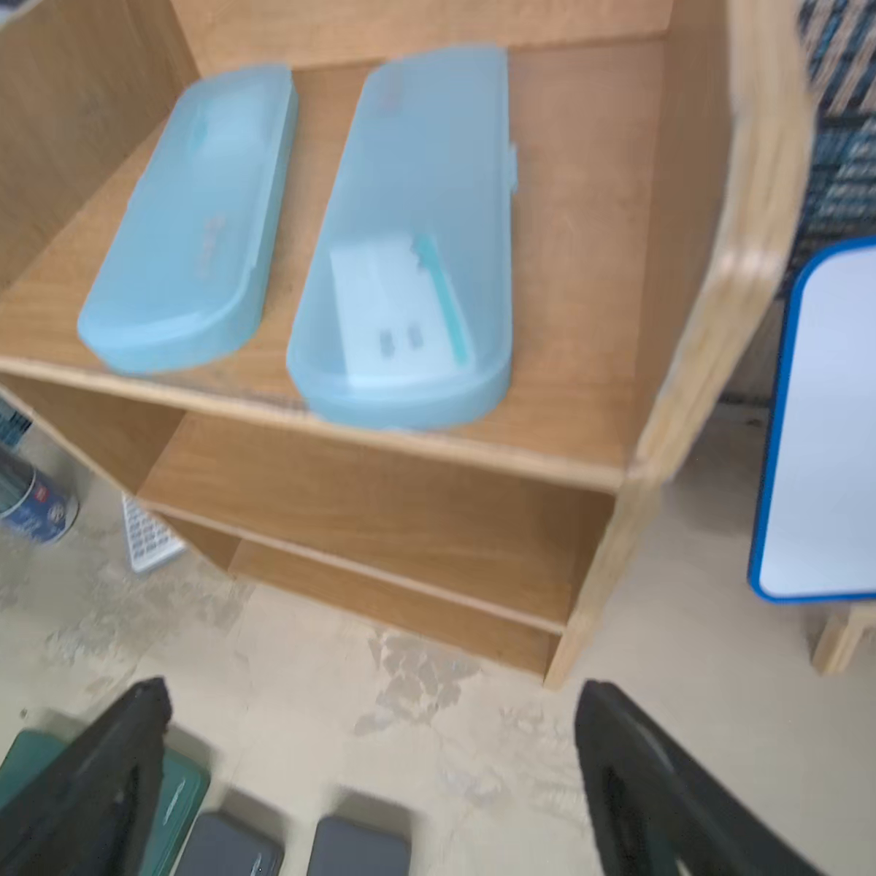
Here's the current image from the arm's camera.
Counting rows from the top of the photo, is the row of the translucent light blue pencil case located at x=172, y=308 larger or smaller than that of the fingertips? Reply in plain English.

The row number is smaller for the translucent light blue pencil case located at x=172, y=308.

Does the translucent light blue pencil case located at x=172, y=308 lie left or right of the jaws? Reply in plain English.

Compared with the jaws, the translucent light blue pencil case located at x=172, y=308 is off to the left.

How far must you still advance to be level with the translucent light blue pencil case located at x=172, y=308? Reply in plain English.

The translucent light blue pencil case located at x=172, y=308 lies ahead of the gripper tips, along the gripper axis, by 12.7 cm.

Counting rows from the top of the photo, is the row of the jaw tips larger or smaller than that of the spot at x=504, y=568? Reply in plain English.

The row number is larger for the jaw tips.

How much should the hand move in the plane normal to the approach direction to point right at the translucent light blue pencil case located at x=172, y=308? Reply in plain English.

Aligning the claw with the translucent light blue pencil case located at x=172, y=308 in gripper coordinates takes 7.8 cm left and 4.4 cm up.

